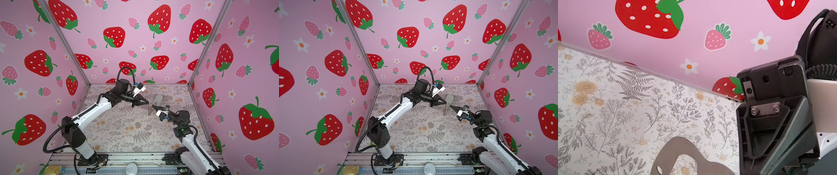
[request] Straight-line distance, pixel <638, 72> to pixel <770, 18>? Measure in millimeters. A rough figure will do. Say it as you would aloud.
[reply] Four hundred twenty-eight millimetres
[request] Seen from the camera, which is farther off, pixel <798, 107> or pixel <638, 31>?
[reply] Pixel <638, 31>
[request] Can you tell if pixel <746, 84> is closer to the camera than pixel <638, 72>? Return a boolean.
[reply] True
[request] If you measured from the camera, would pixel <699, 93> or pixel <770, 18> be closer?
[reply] Pixel <770, 18>
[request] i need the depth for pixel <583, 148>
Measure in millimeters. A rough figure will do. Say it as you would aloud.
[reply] Four hundred twenty-one millimetres
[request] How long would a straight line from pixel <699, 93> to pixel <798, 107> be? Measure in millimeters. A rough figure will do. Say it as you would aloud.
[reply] Five hundred six millimetres
